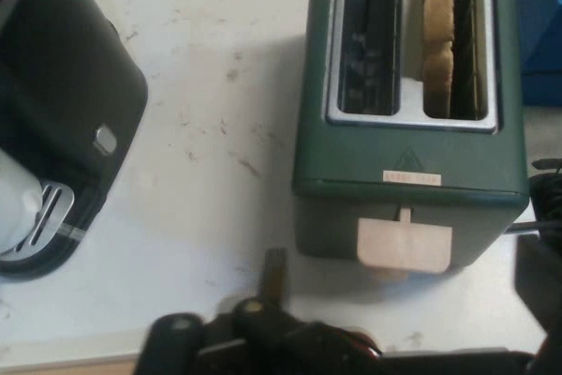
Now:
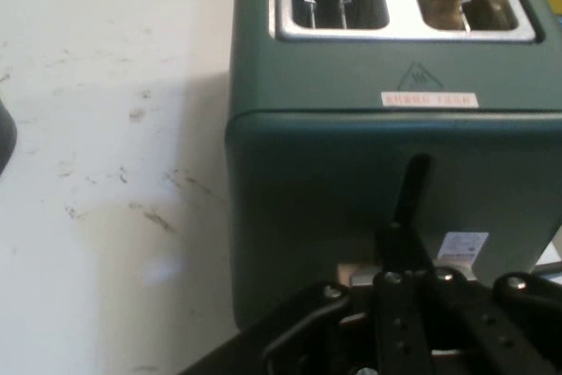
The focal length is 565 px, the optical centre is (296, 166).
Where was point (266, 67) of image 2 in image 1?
[316, 146]
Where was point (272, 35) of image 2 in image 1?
[322, 117]
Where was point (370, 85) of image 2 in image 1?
[377, 164]
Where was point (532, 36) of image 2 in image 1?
[494, 125]
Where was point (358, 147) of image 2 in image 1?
[366, 202]
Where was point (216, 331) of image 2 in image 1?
[284, 249]
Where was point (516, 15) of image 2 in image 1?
[488, 104]
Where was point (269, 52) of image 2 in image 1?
[319, 132]
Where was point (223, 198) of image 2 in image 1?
[293, 151]
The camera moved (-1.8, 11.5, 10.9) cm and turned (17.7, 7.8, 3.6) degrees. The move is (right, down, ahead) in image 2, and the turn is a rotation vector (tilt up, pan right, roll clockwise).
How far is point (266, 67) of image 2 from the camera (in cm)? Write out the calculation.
Match in image 1: (316, 146)
Lens distortion: small
Corrected for the turn = (316, 146) rotated by (-17.7, -7.8, -3.6) degrees = (242, 326)
Shift in y = 326 - 67 = 259 px
Pixels from centre = 326 - 166 = 160 px
Depth = (focal length × move down - pixels from centre × move ahead) / shift = (565 × 11.5 - 160 × 10.9) / 259 = (6497.5 - 1744) / 259 = 4753.5 / 259 = 18.4 cm
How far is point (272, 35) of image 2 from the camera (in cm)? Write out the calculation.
Match in image 1: (322, 117)
Lens distortion: small
Corrected for the turn = (322, 117) rotated by (-17.7, -7.8, -3.6) degrees = (247, 295)
Shift in y = 295 - 35 = 260 px
Pixels from centre = 295 - 166 = 129 px
Depth = (focal length × move down - pixels from centre × move ahead) / shift = (565 × 11.5 - 129 × 10.9) / 260 = (6497.5 - 1406.1) / 260 = 5091.4 / 260 = 19.6 cm
